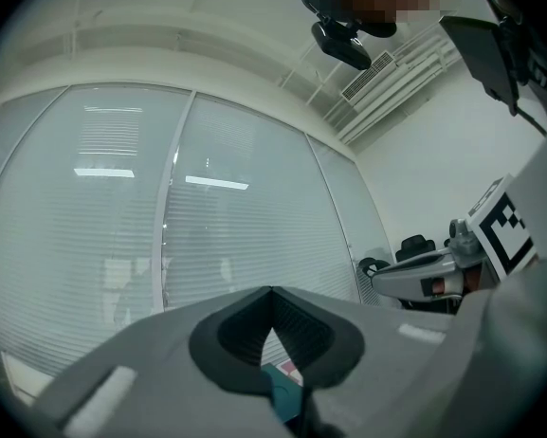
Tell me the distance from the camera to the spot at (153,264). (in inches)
Approximately 13.8 inches.

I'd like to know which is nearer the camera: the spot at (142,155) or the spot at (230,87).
The spot at (142,155) is closest.

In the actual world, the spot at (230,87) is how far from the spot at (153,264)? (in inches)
Around 56.9 inches.

